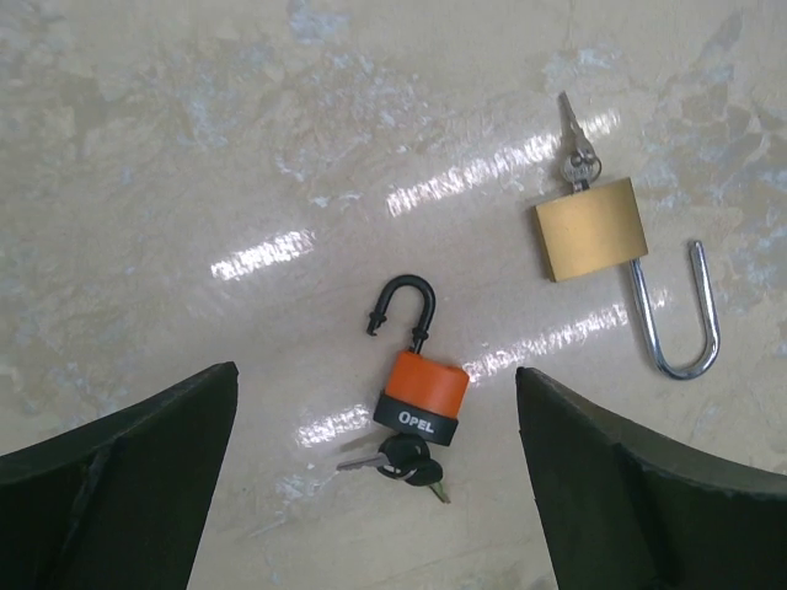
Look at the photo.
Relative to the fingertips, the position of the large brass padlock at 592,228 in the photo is higher.
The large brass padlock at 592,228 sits 171 mm from the gripper's fingertips.
